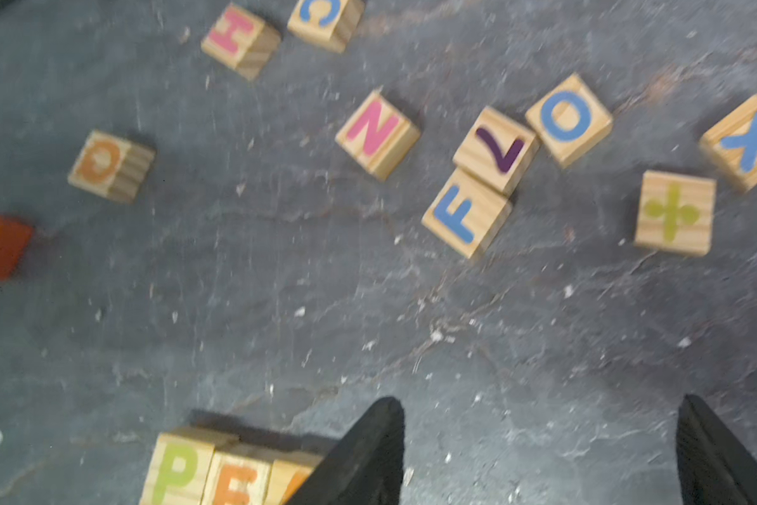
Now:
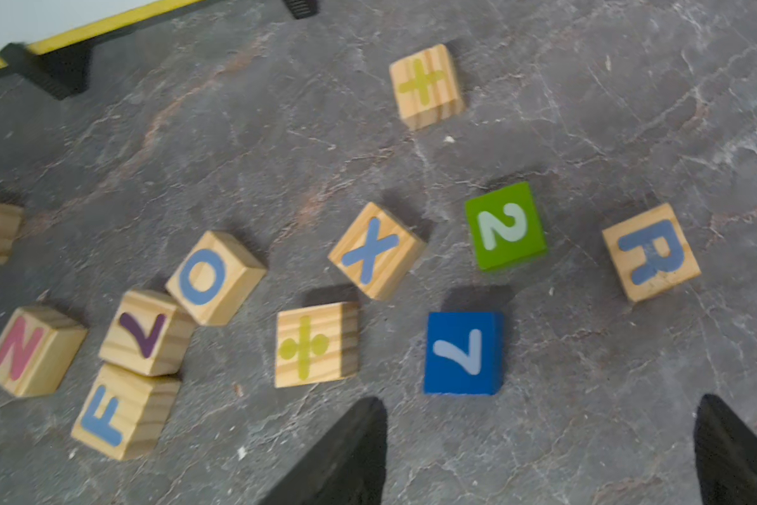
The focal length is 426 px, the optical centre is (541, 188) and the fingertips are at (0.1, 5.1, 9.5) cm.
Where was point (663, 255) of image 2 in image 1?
out of view
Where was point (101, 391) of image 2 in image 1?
[454, 190]
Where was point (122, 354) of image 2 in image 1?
[478, 164]
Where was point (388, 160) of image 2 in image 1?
[754, 62]
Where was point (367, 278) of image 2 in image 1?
[747, 166]
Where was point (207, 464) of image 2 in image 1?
[532, 290]
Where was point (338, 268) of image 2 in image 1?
[712, 148]
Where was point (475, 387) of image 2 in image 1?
out of view
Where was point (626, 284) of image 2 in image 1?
out of view
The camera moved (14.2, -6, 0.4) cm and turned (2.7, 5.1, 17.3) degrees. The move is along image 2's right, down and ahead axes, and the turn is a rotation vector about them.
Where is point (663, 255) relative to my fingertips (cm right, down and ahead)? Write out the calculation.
Match in image 1: out of view, so can't triangulate
Estimated depth ~ 17.0 cm
Right of the camera ~ 4.9 cm
Down from the camera ~ 2.5 cm
From the fingertips = (right, down, depth) - fingertips = (4.9, 2.5, 17.0) - (0.1, 5.1, 9.5) = (4.8, -2.6, 7.5) cm
Between the fingers? no
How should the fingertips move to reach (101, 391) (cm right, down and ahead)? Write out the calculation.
Match in image 1: (454, 190)
Lens distortion: small
With the camera's turn undone = (454, 190) rotated by (-2.7, -5.1, -17.3) degrees = (422, 242)
Disparity in x = 422 - 101 = 321 px
Pixels from centre = 422 - 541 = -119 px
Depth = (focal length * move right - pixels from centre * move ahead) / disparity = (426 * 14.2 - (-119) * 0.4) / 321 = (6049.2 - (-47.6)) / 321 = 6096.8 / 321 = 19.0 cm
Right of the camera ~ -19.7 cm
Down from the camera ~ 8.5 cm
From the fingertips = (right, down, depth) - fingertips = (-19.7, 8.5, 19.0) - (0.1, 5.1, 9.5) = (-19.8, 3.4, 9.5) cm
Between the fingers? no
